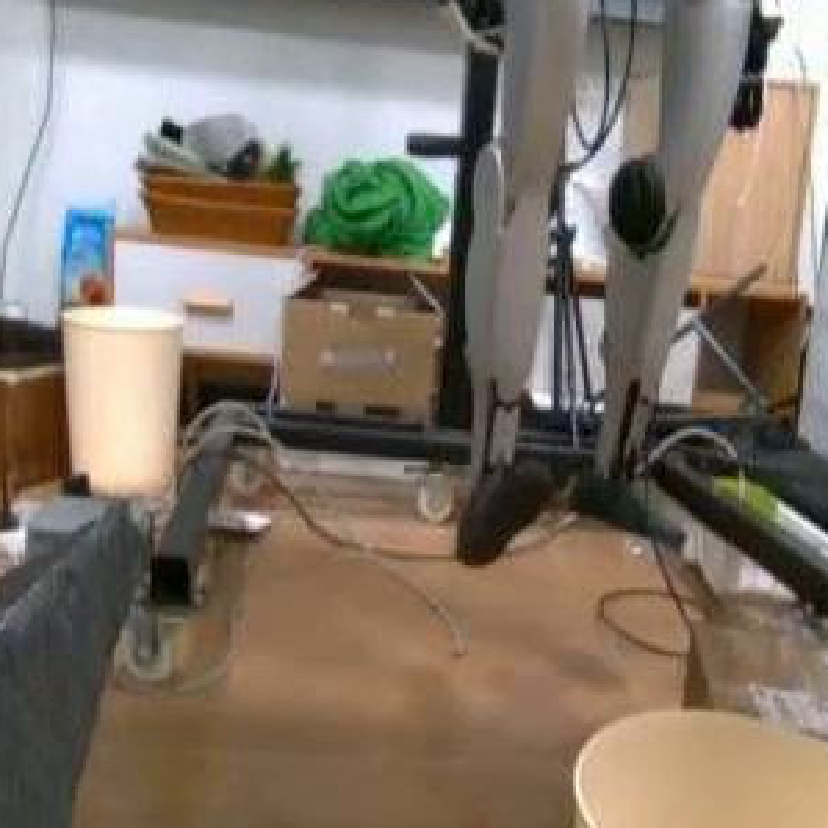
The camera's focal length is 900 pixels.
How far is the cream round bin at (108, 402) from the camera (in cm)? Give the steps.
Physical size ≈ 21.5 cm
Edges: (67, 402), (175, 402)
Size in pixels = 175 - 67 = 108 px
Depth = focal length × physical size / size in pixels = 900 × 21.5 / 108 = 179.2 cm
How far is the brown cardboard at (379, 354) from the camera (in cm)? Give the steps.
Physical size ≈ 36.0 cm
Edges: (284, 344), (436, 360)
Size in pixels = √((436 - 284)² + (360 - 344)²) = 153 px
Depth = focal length × physical size / size in pixels = 900 × 36.0 / 153 = 211.8 cm
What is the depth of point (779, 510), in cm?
198.7
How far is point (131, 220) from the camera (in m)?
2.550
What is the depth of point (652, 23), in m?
2.502
